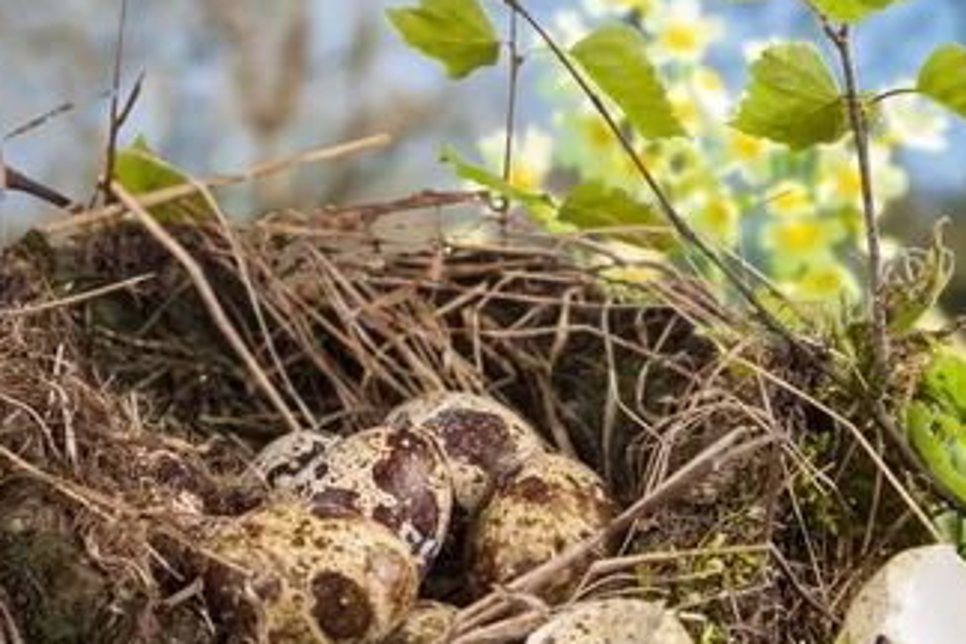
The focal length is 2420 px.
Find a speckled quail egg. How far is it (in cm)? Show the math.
Position in the image: (305, 579)
Opposite edges: (198, 570), (415, 588)
Size in the image = sqrt((415 - 198)^2 + (588 - 570)^2) = 218 px
True size ≈ 3.0 cm
Depth = focal length * true size / size in the image = 2420 * 3.0 / 218 = 33.3 cm
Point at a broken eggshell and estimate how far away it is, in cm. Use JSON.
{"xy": [937, 636], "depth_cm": 32.4}
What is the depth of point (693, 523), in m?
0.357
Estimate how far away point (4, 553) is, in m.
0.343
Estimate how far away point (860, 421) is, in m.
0.359
